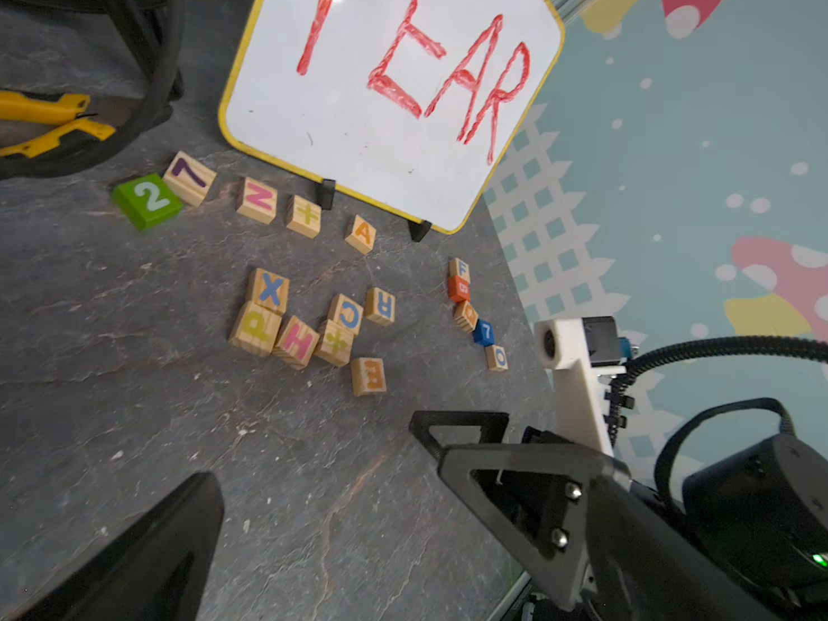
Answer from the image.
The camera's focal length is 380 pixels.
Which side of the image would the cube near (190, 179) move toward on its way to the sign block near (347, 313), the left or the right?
right
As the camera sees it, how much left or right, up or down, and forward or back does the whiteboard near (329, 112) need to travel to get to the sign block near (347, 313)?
0.6 in to the right, 6.9 in down, 0.2 in forward
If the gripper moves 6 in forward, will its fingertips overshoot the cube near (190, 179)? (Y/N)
N
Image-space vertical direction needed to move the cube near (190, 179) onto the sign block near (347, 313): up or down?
down
